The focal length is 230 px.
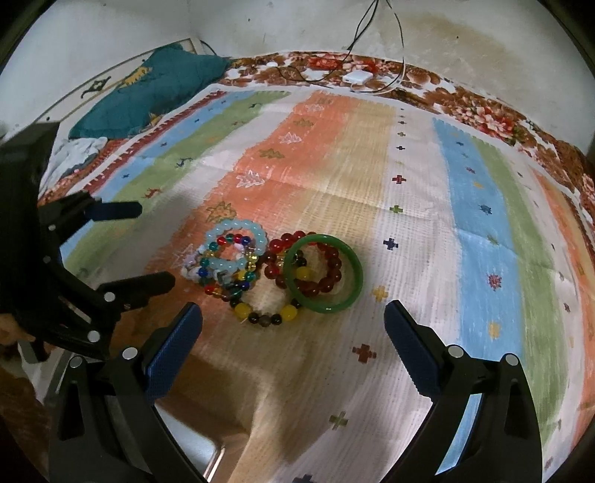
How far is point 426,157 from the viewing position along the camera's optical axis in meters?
0.326

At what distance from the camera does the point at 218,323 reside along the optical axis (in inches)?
7.03

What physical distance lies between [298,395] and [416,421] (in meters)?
0.096

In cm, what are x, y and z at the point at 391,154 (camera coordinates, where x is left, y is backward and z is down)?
(-15.4, -32.9, -14.4)

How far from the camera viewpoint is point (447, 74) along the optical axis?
0.533m

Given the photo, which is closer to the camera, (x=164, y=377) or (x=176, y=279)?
(x=164, y=377)

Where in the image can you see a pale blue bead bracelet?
(237, 228)

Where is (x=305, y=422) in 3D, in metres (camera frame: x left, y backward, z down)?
(-0.006, -0.126, 0.128)

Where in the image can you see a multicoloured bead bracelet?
(227, 268)

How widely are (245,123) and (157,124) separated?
305 millimetres

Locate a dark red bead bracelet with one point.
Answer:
(330, 277)

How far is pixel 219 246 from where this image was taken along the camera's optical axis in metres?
0.221

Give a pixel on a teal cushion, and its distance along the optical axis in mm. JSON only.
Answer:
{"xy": [156, 93], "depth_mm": 484}

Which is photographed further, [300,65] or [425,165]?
[300,65]

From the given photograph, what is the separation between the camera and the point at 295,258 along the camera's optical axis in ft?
0.708

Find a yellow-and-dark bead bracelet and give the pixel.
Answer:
(264,319)

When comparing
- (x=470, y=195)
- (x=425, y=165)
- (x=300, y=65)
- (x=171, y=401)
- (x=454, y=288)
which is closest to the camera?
(x=171, y=401)

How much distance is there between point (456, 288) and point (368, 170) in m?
0.197

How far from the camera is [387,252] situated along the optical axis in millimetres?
215

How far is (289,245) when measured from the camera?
0.714ft

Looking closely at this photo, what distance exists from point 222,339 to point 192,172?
10.13 inches

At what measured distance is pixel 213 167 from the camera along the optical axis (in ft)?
1.050
